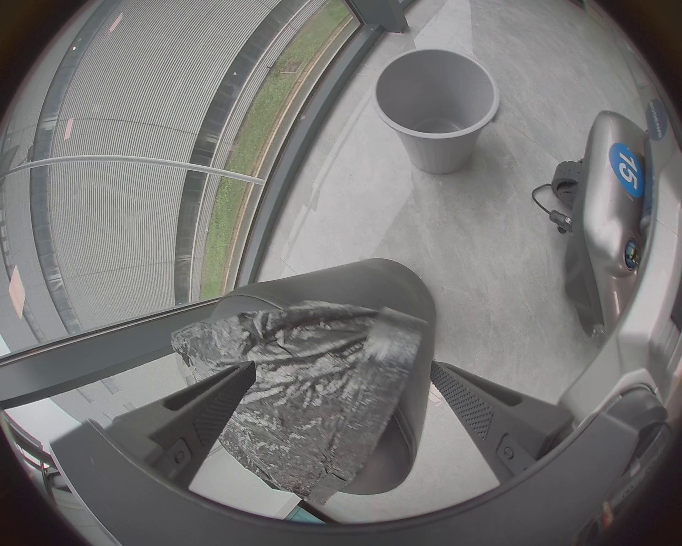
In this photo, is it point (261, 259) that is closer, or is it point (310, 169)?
point (310, 169)

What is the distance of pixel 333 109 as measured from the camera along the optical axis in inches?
20.36

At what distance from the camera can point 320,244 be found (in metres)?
0.628

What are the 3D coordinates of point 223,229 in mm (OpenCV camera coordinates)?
(-477, -181, 658)

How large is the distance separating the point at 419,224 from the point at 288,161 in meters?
0.500

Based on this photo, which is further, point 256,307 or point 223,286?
point 223,286

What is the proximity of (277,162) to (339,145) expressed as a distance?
240 millimetres

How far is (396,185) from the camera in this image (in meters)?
0.483

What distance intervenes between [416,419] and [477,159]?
1.882 ft

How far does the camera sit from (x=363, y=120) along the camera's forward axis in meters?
0.484

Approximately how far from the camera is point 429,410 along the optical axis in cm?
52.8

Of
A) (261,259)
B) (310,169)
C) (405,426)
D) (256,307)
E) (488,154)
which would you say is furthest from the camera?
(261,259)

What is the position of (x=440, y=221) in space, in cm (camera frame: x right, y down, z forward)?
(26.7, -13.9, 44.6)

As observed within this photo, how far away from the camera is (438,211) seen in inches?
17.45

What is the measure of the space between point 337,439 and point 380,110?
17.28 inches

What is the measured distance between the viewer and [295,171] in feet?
2.015

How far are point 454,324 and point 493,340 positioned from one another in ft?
0.429

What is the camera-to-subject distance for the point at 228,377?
7.0 cm

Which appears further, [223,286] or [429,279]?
[223,286]

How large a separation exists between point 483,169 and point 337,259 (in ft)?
1.658

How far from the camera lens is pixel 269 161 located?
58.9 centimetres

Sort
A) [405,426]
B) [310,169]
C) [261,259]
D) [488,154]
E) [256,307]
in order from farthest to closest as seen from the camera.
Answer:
[261,259] → [310,169] → [488,154] → [256,307] → [405,426]

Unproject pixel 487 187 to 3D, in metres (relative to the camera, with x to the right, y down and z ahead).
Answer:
(0.379, -0.222, 0.371)
